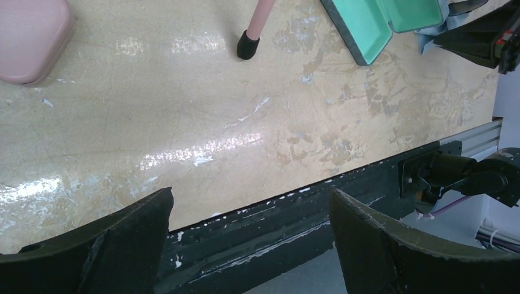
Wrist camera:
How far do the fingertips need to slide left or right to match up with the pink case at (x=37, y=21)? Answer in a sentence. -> The sideways correction needed to align the end effector with the pink case at (x=37, y=21) is 5.5 in left.
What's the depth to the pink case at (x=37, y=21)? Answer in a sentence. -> Seen from the camera, the pink case at (x=37, y=21) lies at a depth of 6.7 in.
